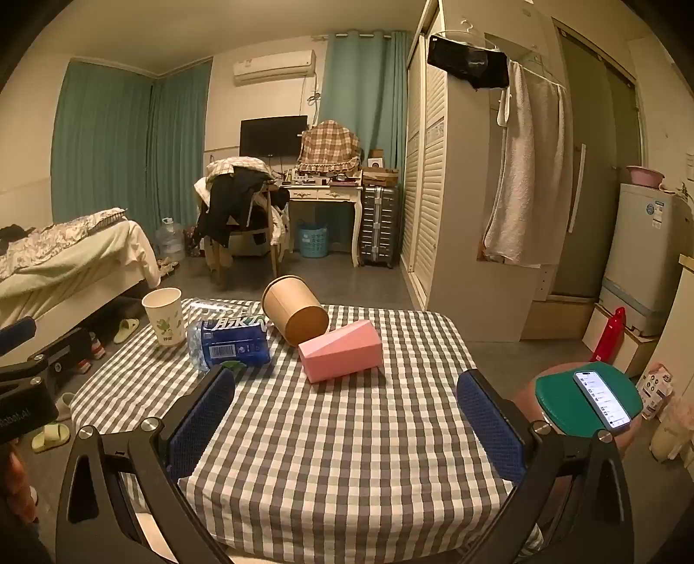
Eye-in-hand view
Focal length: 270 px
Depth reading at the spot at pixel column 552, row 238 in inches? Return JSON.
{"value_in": 40.2}
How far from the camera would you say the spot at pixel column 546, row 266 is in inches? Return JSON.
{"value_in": 44.3}
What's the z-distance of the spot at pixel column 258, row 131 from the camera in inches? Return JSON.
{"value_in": 90.9}
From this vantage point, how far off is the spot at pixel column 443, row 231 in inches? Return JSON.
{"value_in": 43.2}
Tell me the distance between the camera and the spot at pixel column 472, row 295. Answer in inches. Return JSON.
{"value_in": 47.2}
